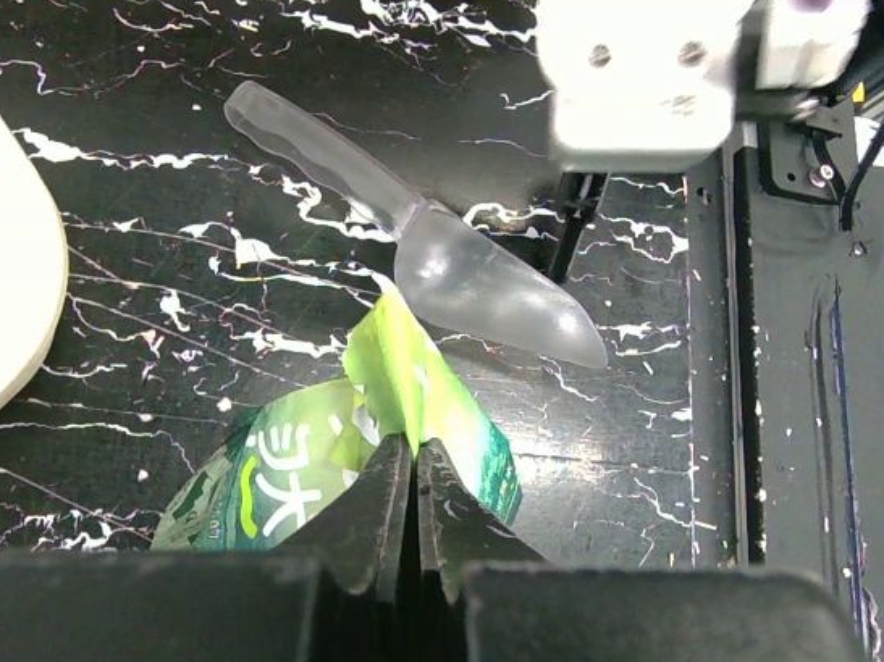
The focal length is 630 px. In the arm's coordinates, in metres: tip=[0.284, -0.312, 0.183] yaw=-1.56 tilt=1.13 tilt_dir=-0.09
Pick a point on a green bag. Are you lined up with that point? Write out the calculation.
Green bag: pixel (325, 464)
Spot straight below the gripper: (344, 494)
Error right in the image ≈ -0.018 m
Error up in the image ≈ 0.000 m
Image right, in the arm's axes = (cos(yaw), sin(yaw)) = (cos(-1.56), sin(-1.56)) = (0.011, -1.000)
Image up, in the arm's axes = (-sin(yaw), cos(yaw)) = (1.000, 0.011)
Move = error right × image right + error up × image up = -0.018 × (0.011, -1.000) + 0.000 × (1.000, 0.011) = (0.000, 0.018) m
Target = tip + move = (0.284, -0.312) + (0.000, 0.018) = (0.284, -0.294) m
Length of the move = √(0.000² + 0.018²) = 0.018 m
Lined up (within 0.02 m)? 0.018 < 0.02, so yes
